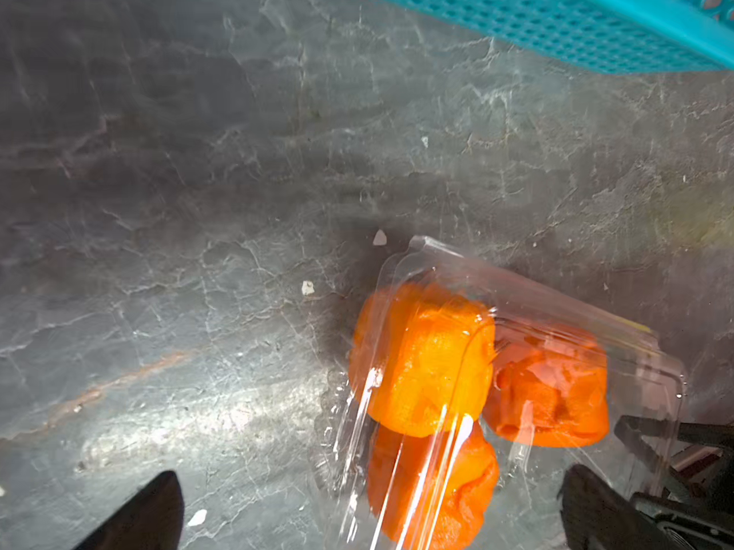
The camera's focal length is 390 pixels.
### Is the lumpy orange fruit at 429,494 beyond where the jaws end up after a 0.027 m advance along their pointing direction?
yes

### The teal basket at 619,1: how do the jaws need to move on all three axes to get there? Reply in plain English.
0.088 m right, 0.106 m up and 0.100 m forward to get there.

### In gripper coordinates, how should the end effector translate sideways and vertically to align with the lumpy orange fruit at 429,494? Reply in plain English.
To center the lumpy orange fruit at 429,494 on the tool axis, the gripper moves 0.027 m right and 0.084 m down.

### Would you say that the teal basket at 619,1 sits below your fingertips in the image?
No.

